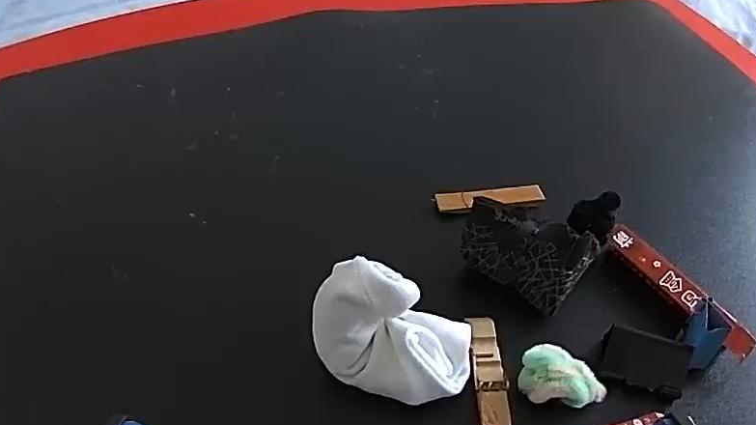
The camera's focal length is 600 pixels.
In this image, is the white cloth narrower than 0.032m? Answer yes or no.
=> No.
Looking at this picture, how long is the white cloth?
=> The physical length of the white cloth comes to roughly 0.068m.
